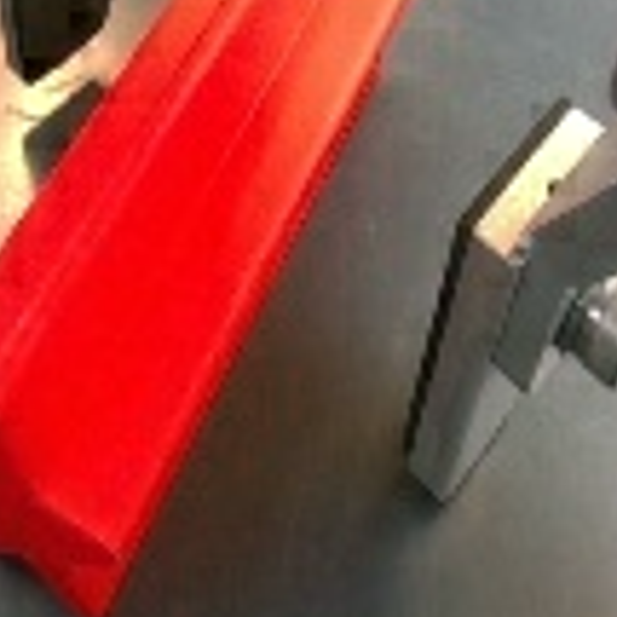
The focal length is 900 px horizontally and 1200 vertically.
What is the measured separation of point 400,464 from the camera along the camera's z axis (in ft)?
0.444

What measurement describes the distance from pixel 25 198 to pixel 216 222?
0.049 m

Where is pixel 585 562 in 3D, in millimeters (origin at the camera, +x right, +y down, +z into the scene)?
(38, 27, 130)

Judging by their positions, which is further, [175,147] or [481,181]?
[481,181]

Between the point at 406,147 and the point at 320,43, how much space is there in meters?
0.029

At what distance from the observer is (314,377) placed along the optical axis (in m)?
0.142

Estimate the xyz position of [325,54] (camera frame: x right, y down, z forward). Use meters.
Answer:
(0.002, -0.030, 0.146)

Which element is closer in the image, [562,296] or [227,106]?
[562,296]

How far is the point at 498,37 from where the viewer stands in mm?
186

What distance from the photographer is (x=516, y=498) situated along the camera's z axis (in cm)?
13.4

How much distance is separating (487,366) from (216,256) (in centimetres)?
3.8

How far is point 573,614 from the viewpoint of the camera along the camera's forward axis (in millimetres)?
125

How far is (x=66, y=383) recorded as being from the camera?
0.355 ft

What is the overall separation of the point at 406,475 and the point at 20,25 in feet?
0.319

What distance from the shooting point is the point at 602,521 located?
0.436 ft

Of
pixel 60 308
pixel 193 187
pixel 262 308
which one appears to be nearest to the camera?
pixel 60 308

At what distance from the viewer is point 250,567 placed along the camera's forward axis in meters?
0.126

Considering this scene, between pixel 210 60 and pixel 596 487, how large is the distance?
7.3cm

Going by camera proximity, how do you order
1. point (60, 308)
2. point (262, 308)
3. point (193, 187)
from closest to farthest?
point (60, 308) → point (193, 187) → point (262, 308)

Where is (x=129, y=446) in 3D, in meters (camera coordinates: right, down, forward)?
(-0.022, 0.013, 0.109)

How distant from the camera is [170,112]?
0.405 feet
